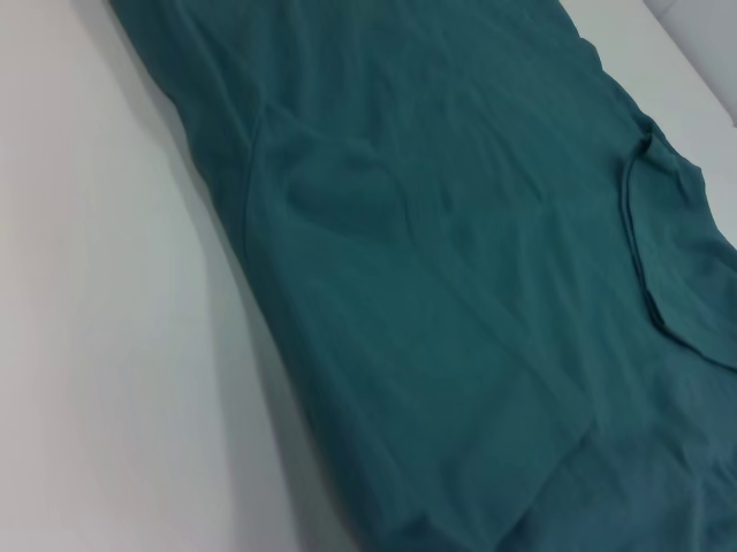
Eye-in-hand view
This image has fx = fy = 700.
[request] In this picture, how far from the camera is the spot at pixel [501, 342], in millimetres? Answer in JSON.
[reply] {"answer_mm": 321}
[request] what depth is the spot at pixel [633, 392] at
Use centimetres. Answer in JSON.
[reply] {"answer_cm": 36}
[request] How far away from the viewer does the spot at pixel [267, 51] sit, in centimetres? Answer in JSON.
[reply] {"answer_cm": 35}
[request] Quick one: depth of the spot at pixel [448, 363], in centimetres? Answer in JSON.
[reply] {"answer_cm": 29}
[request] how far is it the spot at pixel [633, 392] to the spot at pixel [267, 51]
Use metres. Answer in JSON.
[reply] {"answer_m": 0.25}
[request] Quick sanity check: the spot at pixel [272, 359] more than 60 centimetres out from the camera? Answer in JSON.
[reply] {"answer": false}
